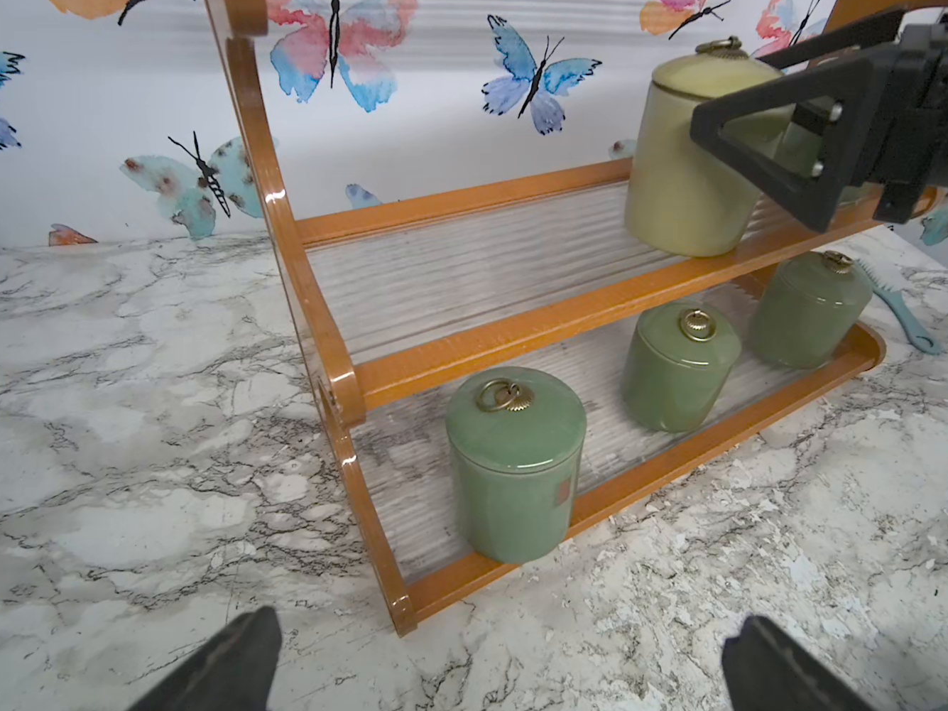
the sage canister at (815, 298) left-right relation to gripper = right
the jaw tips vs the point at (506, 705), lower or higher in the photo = higher
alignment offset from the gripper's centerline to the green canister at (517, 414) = 0.4 in to the right; 2.1 in down
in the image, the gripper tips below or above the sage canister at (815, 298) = below
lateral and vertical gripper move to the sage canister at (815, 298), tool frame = 10.0 in to the right; 1.7 in down
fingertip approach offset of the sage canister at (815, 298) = 11.8 in
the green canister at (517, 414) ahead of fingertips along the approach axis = 6.2 in
